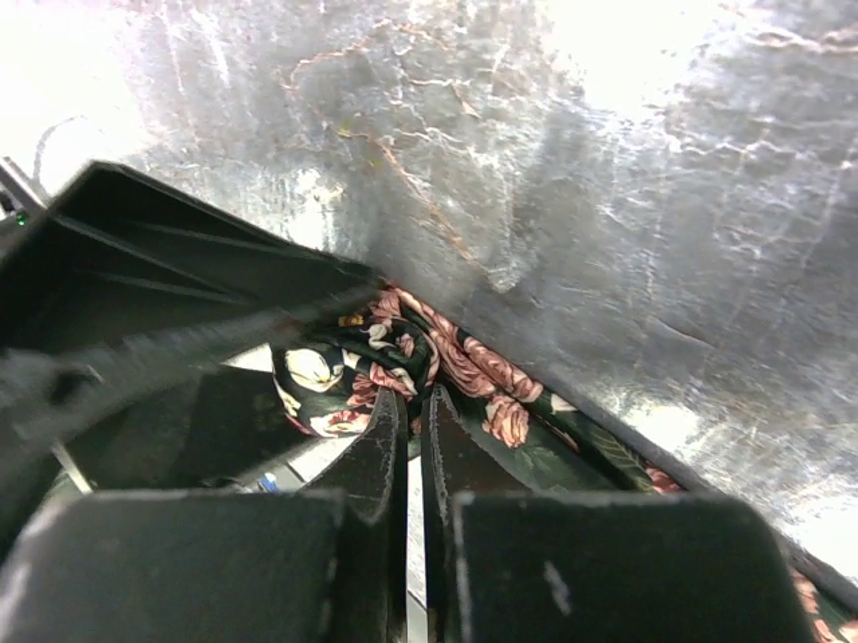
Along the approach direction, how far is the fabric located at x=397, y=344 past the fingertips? around 0.4 in
